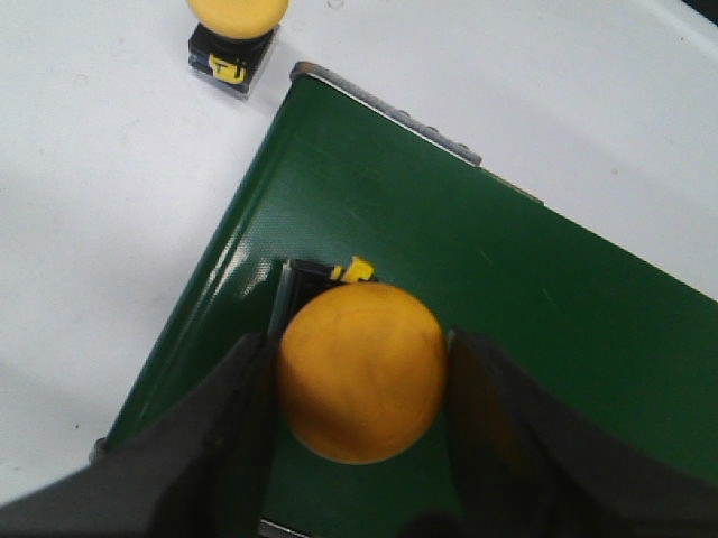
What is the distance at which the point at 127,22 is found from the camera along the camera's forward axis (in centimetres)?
26.1

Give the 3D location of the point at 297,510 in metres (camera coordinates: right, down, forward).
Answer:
(-0.022, 0.094, 0.195)

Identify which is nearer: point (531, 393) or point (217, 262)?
point (531, 393)

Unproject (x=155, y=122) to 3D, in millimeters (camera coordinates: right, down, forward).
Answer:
(-96, -57, 261)

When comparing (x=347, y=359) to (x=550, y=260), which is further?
(x=550, y=260)

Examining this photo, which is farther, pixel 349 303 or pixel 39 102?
pixel 39 102

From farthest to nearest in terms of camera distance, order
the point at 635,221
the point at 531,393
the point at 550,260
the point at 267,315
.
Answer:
1. the point at 635,221
2. the point at 550,260
3. the point at 267,315
4. the point at 531,393

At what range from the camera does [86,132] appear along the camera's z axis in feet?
0.832

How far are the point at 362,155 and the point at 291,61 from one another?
0.319ft

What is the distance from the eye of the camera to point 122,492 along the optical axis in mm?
63

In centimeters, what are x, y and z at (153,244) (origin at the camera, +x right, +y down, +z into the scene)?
(-9.6, 0.0, 25.8)

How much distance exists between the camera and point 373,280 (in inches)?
7.81

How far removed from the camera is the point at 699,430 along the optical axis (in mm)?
235

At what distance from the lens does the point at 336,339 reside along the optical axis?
4.65 inches

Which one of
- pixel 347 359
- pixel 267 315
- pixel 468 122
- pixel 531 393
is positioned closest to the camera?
pixel 531 393

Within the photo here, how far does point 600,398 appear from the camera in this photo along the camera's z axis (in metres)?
0.225

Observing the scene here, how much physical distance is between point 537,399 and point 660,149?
0.287 metres

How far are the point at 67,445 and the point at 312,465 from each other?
0.398 ft

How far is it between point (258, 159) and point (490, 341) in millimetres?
124

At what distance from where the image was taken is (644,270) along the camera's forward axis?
23.3 centimetres

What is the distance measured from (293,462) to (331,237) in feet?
0.267

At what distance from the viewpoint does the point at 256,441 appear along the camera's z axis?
9.9cm

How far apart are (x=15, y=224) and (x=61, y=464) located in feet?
0.352
